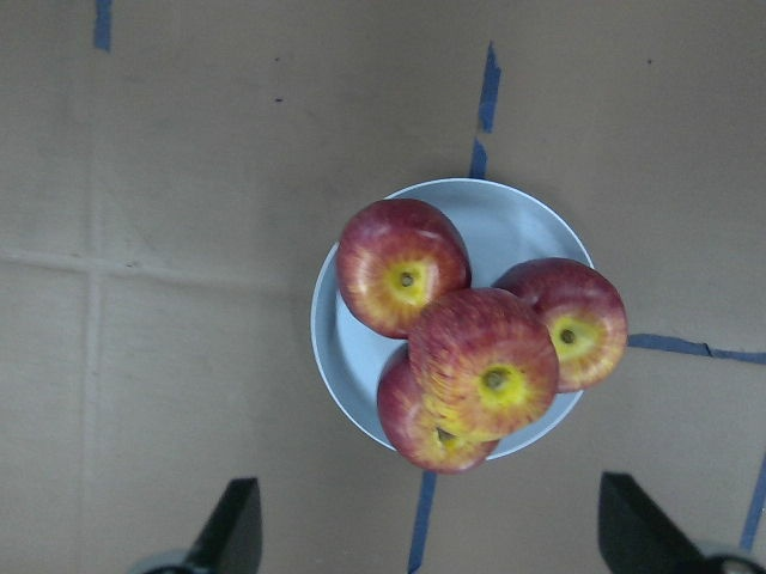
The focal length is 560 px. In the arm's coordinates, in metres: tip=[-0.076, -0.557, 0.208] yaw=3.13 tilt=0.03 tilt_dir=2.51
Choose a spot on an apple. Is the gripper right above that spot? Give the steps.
Apple: at (402, 256)
Spot straight below the gripper: (402, 353)
Error right in the picture: about -0.001 m
Error up in the picture: about 0.060 m
Picture right, in the arm's axes = (cos(yaw), sin(yaw)) = (cos(3.13), sin(3.13)) = (-1.000, 0.012)
Picture up, in the arm's axes = (-sin(yaw), cos(yaw)) = (-0.012, -1.000)
Move = error right * picture right + error up * picture up = -0.001 * (-1.000, 0.012) + 0.060 * (-0.012, -1.000) = (0.000, -0.060) m
Target = tip + move = (-0.076, -0.557) + (0.000, -0.060) = (-0.076, -0.617) m
Length of the move = sqrt(0.000^2 + (-0.060)^2) = 0.060 m
Lined up (within 0.02 m)? 0.060 >= 0.02, so no
